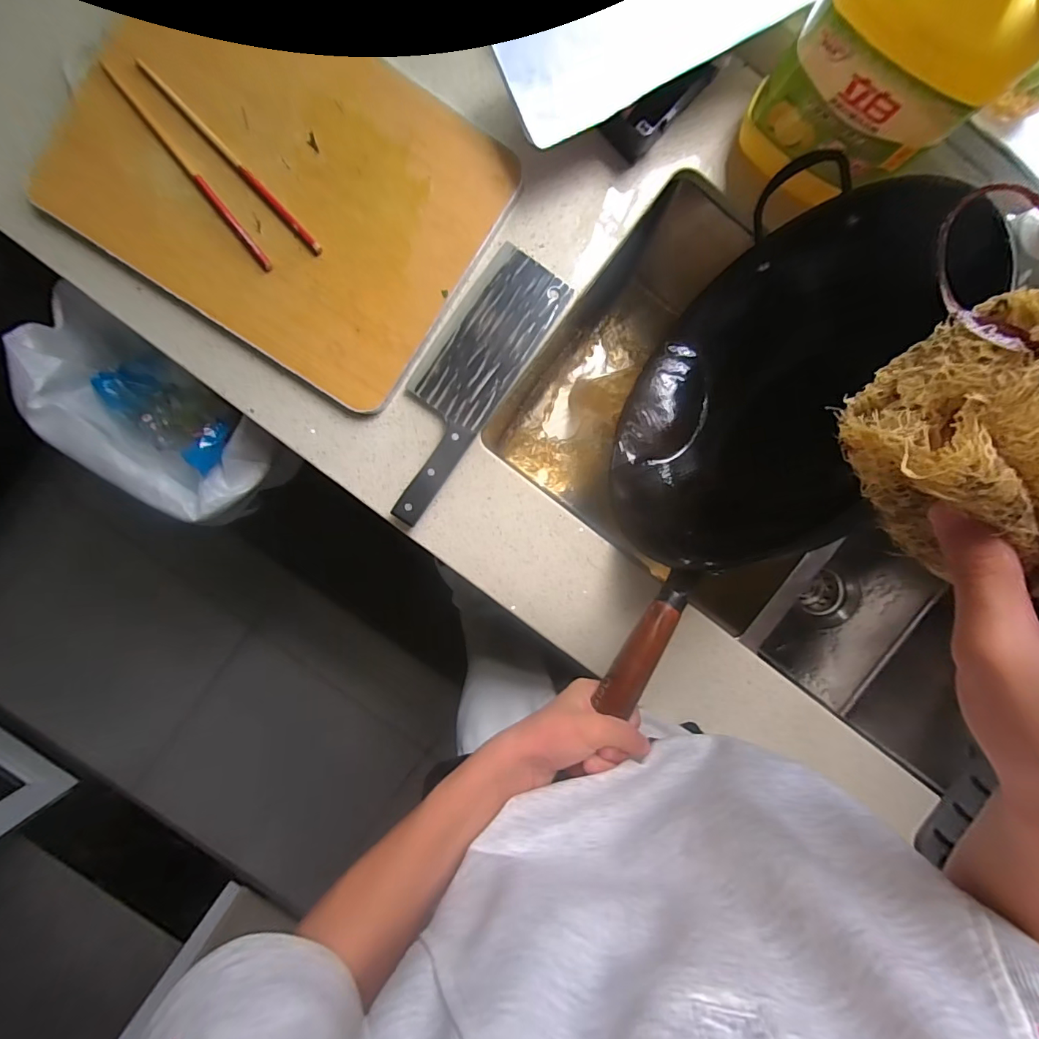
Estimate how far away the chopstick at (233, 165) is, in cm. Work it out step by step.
Edges: (134, 59), (322, 254)
Real size: about 25.5 cm
Size in pixels = sqrt((322 - 134)^2 + (254 - 59)^2) = 271 px
Focal length: about 470 px
Distance from the camera = focal length * real size / size in pixels = 470 * 25.5 / 271 = 44.2 cm
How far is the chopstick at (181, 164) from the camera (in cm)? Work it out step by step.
Edges: (100, 60), (271, 271)
Real size: about 26.0 cm
Size in pixels = sqrt((271 - 100)^2 + (271 - 60)^2) = 272 px
Distance from the camera = focal length * real size / size in pixels = 470 * 26.0 / 272 = 44.9 cm
